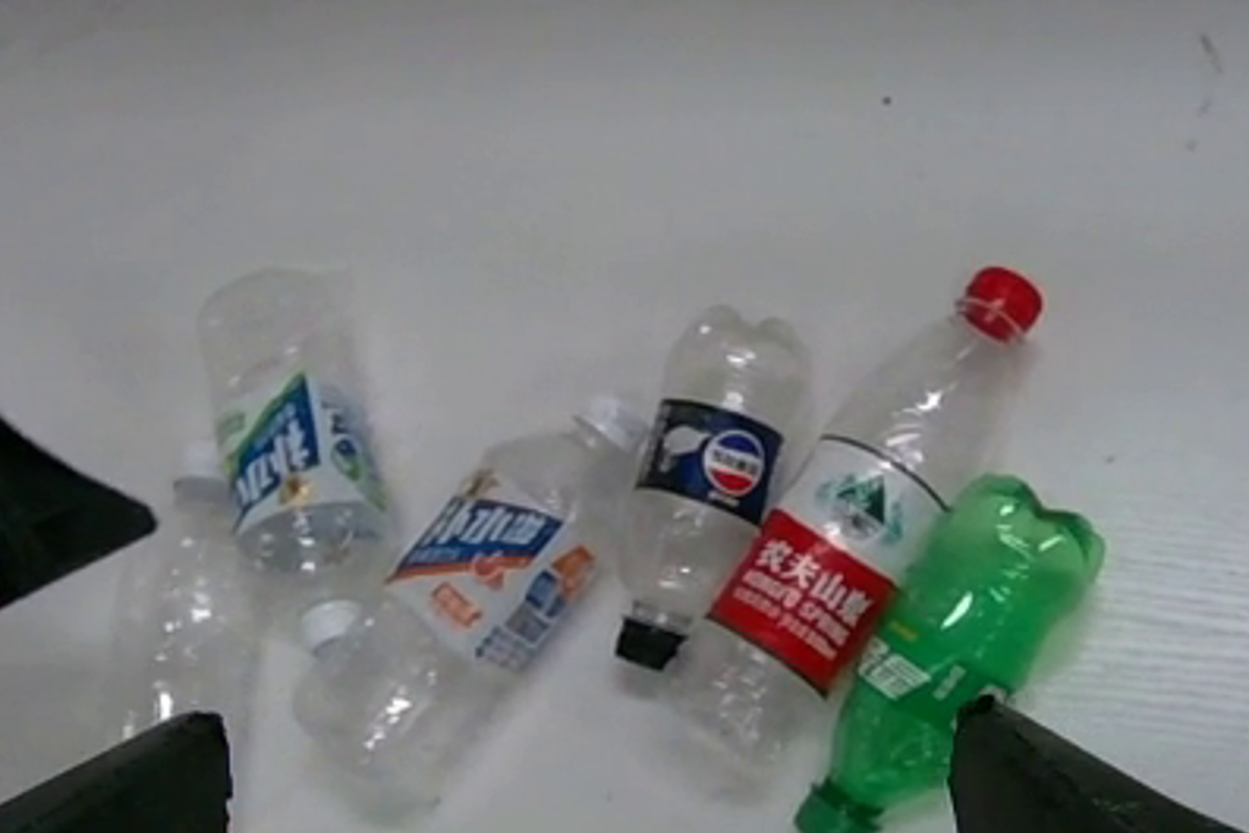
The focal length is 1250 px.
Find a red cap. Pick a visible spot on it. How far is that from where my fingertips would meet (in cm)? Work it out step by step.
Where the fingertips would meet: pixel (588, 732), depth: about 14.9 cm
Red cap: pixel (998, 303), depth: about 50.8 cm
Forward = object depth - fingertip depth = 50.8 - 14.9 = 35.9 cm
Right of the fingertips: about 15.5 cm
Down from the fingertips: about -12.9 cm
Distance = sqrt(forward^2 + right^2 + down^2) = sqrt(35.9^2 + 15.5^2 + (-12.9)^2) = 41.2 cm
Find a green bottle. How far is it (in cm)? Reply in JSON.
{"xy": [1008, 564], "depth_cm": 45.8}
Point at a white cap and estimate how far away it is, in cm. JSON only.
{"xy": [608, 413], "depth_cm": 54.4}
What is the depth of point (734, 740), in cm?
48.2
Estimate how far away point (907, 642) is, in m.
0.463
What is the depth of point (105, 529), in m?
0.497
